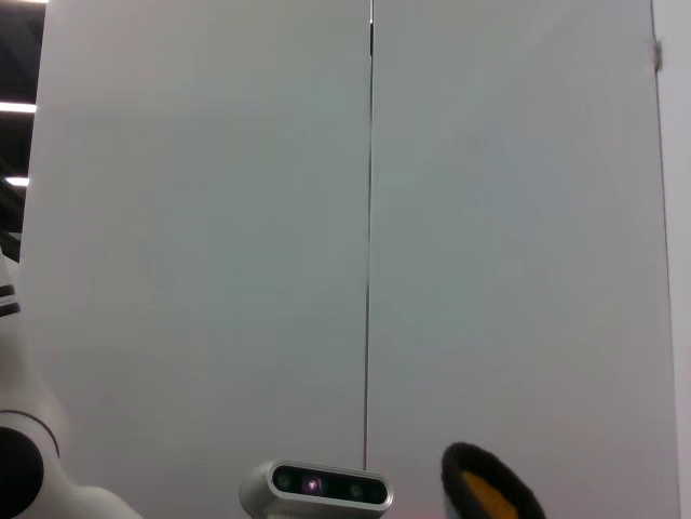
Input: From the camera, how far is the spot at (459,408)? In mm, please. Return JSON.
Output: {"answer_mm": 786}
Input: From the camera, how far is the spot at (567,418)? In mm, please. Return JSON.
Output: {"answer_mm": 798}
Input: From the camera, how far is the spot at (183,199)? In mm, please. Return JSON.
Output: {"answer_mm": 802}
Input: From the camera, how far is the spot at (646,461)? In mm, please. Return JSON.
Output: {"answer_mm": 798}
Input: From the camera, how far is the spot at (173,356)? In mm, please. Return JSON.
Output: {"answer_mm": 762}
